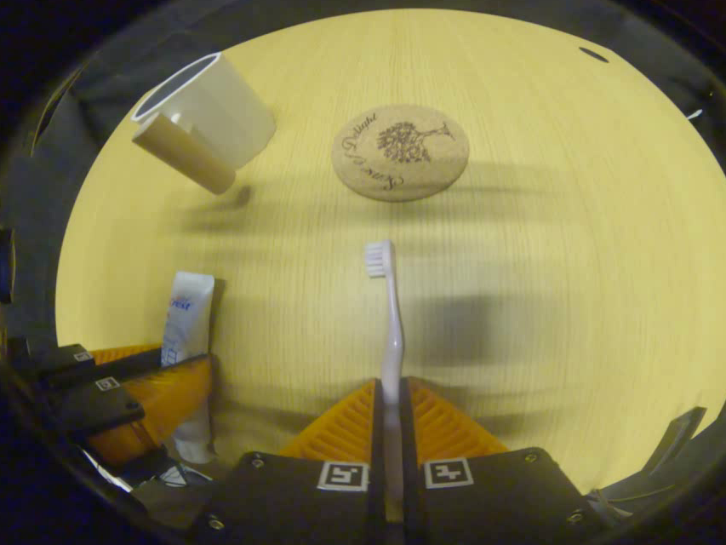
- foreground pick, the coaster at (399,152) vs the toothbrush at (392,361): The toothbrush.
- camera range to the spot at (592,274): 0.13 meters.
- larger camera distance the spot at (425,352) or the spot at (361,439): The spot at (425,352).
